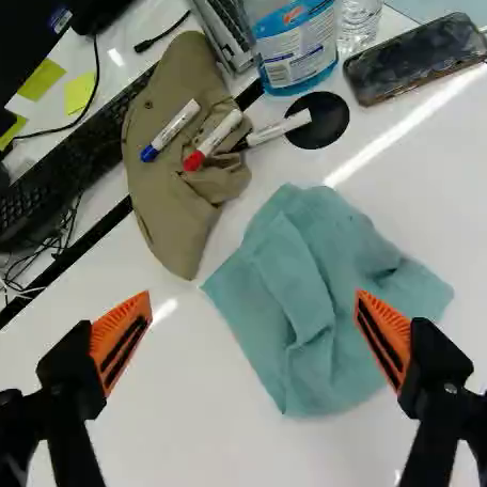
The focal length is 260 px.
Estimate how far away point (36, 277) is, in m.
0.455
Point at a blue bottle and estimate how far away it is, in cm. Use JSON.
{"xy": [295, 44], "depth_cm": 30.1}
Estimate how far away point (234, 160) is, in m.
0.353
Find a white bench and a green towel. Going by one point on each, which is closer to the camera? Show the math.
White bench: pixel (187, 435), depth ≈ 31.9 cm
Green towel: pixel (309, 307), depth ≈ 26.3 cm
Compare the depths: 26.3 < 31.9
Closer: green towel
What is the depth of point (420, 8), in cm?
122.7
